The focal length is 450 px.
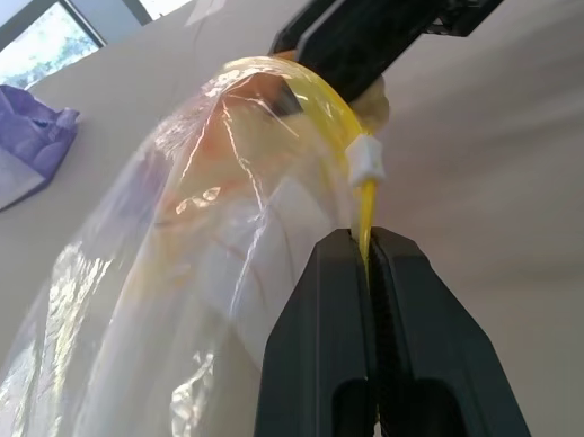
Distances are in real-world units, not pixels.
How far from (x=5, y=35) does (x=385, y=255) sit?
41.12 inches

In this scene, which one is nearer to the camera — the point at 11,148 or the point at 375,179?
the point at 375,179

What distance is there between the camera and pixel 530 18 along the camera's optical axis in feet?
0.78

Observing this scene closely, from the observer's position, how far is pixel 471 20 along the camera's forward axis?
148mm

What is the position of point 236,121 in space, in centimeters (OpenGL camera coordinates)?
(-1.8, 3.1, -14.2)

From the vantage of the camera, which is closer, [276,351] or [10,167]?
[276,351]

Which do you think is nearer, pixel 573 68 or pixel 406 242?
pixel 406 242

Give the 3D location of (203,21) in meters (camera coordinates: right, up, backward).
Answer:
(-0.106, 0.236, -0.533)

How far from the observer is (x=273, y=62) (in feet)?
0.44

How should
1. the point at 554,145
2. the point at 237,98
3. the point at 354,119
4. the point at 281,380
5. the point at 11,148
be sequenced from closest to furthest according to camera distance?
the point at 281,380 < the point at 354,119 < the point at 237,98 < the point at 554,145 < the point at 11,148

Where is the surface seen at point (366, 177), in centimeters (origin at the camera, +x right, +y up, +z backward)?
(1.5, 0.8, -9.1)

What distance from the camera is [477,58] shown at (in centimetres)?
23.7

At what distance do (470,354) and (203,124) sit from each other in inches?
4.38

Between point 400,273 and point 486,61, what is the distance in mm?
202

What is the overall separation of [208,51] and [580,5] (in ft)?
1.11

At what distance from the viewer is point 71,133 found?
1.553ft

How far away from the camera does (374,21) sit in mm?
131

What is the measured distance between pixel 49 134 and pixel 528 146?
0.42m

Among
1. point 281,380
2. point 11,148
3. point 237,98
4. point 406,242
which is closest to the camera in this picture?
point 281,380

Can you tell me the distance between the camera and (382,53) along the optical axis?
0.446 feet

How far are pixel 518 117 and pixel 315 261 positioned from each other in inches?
6.35

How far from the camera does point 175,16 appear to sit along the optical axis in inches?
24.03

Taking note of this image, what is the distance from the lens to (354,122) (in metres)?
0.11
